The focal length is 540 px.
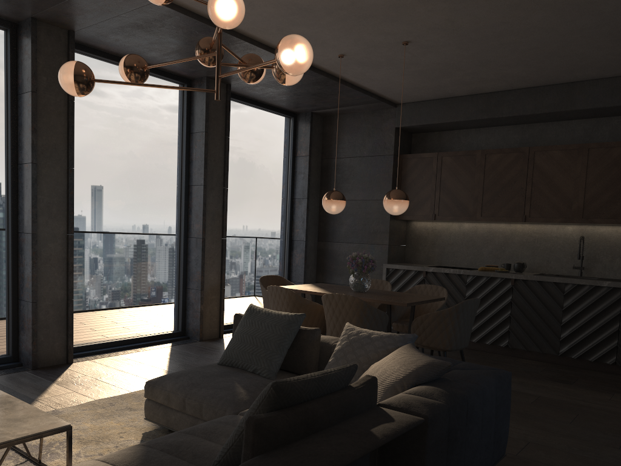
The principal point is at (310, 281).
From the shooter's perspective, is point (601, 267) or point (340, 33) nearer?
point (340, 33)

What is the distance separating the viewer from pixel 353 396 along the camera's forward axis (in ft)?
7.14

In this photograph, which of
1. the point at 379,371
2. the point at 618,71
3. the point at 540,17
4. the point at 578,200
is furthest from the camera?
the point at 578,200

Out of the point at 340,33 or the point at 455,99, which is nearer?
the point at 340,33

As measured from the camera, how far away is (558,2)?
3.89 metres

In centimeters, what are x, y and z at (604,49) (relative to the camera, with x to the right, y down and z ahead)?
(262, -207, 476)

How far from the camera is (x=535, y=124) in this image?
6.46 m

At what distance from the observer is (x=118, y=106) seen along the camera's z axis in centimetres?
549

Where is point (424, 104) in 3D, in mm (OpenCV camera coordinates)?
(1452, -2252, 6800)

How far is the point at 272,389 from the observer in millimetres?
1877

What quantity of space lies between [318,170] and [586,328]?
4.10 m

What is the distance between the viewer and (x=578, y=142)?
6.18 meters

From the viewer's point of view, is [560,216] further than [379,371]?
Yes

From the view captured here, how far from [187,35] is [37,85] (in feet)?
4.45

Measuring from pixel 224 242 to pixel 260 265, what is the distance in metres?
1.06

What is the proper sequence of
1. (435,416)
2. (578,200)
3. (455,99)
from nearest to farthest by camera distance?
(435,416) → (578,200) → (455,99)

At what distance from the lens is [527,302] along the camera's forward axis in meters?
6.04

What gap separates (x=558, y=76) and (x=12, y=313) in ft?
19.2

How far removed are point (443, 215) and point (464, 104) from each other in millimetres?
1368

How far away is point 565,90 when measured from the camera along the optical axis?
580cm

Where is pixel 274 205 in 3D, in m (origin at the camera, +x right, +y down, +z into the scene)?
(-0.51, -1.07, 7.51)

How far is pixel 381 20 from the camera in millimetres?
4343

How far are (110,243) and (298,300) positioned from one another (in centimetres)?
224
